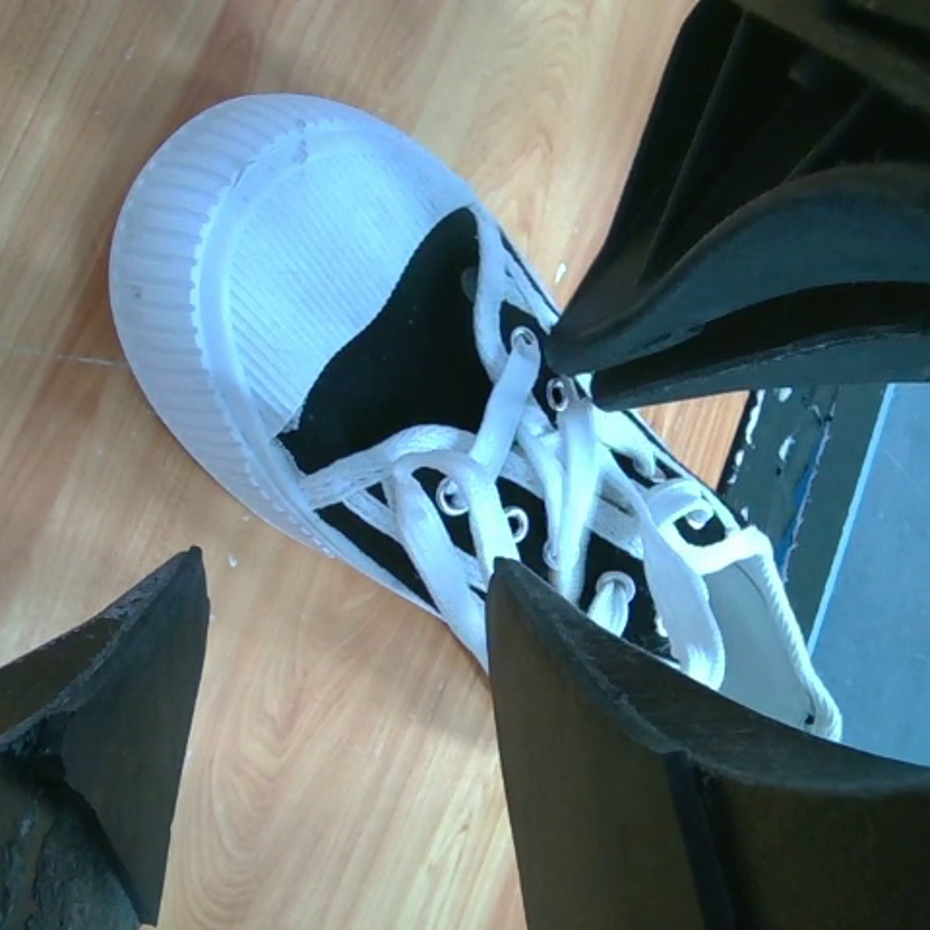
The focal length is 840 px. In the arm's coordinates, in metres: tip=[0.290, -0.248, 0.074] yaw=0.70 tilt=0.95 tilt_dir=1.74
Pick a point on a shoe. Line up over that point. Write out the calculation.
Shoe: at (336, 314)
Spot straight below the gripper: (185, 517)
Gap right in the picture ≈ 0.015 m
Gap up in the picture ≈ 0.047 m
Picture right, in the arm's axes = (cos(yaw), sin(yaw)) = (cos(0.70), sin(0.70)) = (0.765, 0.644)
Picture up, in the arm's axes = (-sin(yaw), cos(yaw)) = (-0.644, 0.765)
Move = gap right * picture right + gap up * picture up = 0.015 * (0.765, 0.644) + 0.047 * (-0.644, 0.765) = (-0.019, 0.046) m
Goal = tip + move = (0.290, -0.248) + (-0.019, 0.046) = (0.271, -0.202) m
Length of the move = sqrt((-0.019)^2 + 0.046^2) = 0.050 m
Lined up before moving (within 0.02 m)? 0.050 >= 0.02, so no
